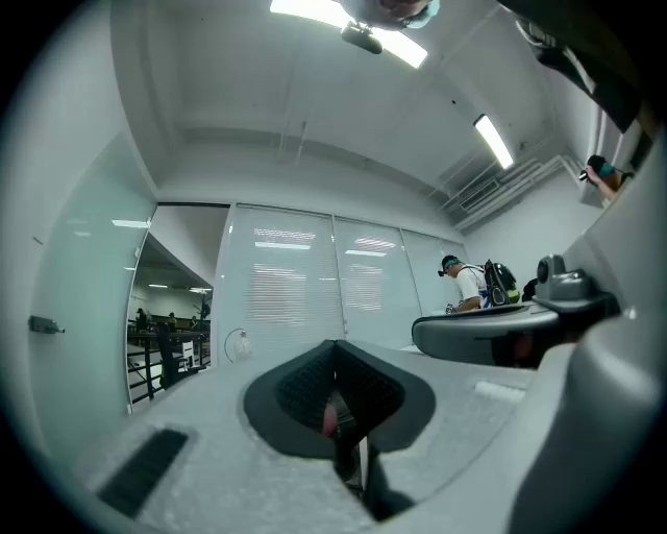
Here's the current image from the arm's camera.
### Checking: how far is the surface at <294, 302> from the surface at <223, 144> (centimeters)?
226.6 centimeters.

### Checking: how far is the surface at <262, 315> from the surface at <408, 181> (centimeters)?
316.1 centimeters.

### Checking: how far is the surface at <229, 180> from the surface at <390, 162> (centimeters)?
219.7 centimeters.

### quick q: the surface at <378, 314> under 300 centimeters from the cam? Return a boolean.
True

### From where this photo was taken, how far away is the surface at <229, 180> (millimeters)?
1421 millimeters.

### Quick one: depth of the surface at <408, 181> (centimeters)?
263.4 centimeters.

